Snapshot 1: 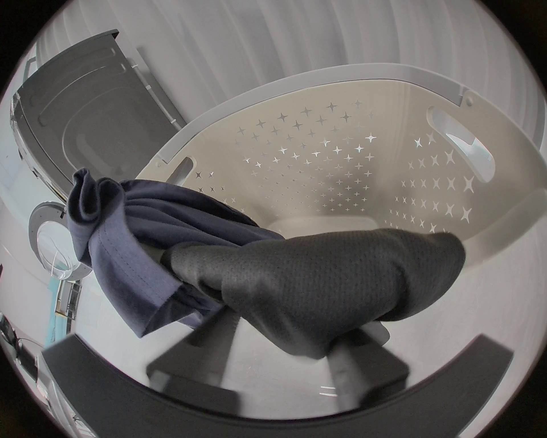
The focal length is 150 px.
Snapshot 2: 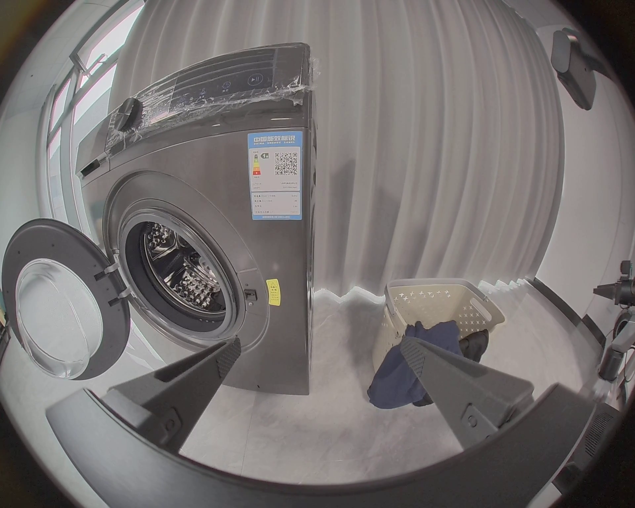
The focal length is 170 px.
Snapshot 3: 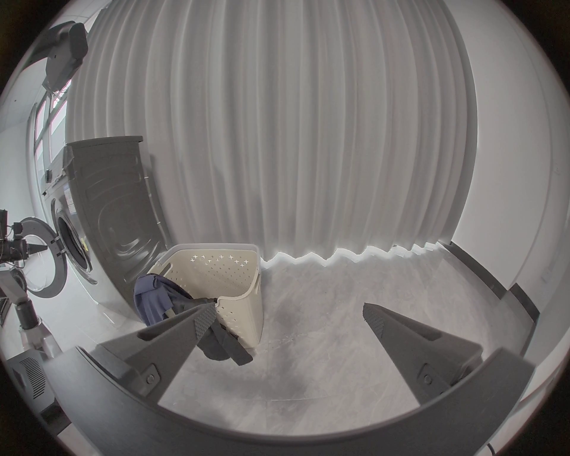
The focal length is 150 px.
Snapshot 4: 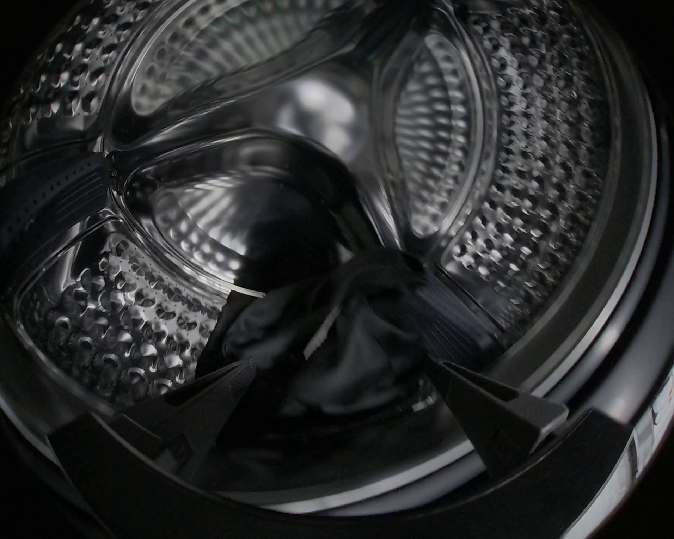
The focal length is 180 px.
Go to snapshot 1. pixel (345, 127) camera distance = 0.208 m
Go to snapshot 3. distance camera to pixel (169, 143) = 0.699 m
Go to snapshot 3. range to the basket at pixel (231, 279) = 0.647 m
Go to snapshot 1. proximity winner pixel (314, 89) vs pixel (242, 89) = pixel (314, 89)
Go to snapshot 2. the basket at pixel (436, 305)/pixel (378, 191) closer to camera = the basket at pixel (436, 305)
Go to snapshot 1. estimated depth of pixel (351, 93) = 0.161 m
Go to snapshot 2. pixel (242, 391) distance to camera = 0.486 m
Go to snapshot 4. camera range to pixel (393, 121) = 0.163 m
